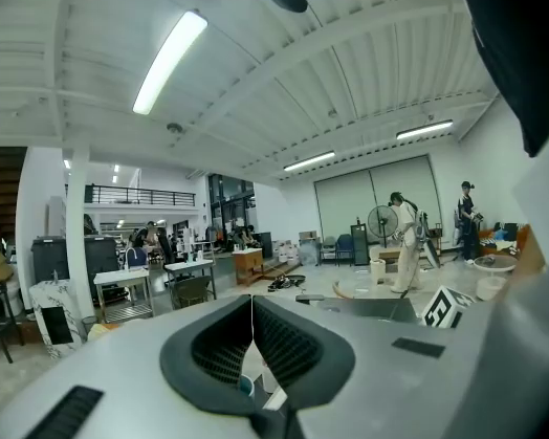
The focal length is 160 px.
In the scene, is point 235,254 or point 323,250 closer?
point 235,254

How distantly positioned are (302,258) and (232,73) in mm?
4505

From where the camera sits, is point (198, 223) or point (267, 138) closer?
point (267, 138)

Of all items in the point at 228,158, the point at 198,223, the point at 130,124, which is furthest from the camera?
the point at 198,223

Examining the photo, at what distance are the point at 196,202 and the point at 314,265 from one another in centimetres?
422.3

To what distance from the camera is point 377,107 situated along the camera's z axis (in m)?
2.089

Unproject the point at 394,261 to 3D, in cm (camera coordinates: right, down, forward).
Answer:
(279.4, 95.6, 324.3)

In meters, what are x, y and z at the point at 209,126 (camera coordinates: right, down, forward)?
(-0.859, -1.280, 1.845)

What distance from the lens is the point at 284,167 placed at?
364.1 cm

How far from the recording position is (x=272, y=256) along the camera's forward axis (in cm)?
504.4

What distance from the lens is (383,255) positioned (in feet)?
10.138

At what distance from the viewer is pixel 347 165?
4.310 meters

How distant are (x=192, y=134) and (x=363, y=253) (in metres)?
4.526

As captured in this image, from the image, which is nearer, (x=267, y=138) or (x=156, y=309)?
(x=156, y=309)

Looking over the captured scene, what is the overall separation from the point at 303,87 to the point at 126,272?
3.443 meters

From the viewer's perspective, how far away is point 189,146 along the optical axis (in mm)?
2237

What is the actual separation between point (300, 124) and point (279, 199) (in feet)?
9.304

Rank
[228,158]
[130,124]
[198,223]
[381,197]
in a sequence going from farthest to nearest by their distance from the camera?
[198,223], [381,197], [228,158], [130,124]

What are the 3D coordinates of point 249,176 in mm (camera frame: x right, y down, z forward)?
(-628, -1126, 4005)

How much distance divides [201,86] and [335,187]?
4.183 m

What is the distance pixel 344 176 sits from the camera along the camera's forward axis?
14.662ft

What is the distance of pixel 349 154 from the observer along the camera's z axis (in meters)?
3.970

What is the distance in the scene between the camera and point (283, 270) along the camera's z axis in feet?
12.607
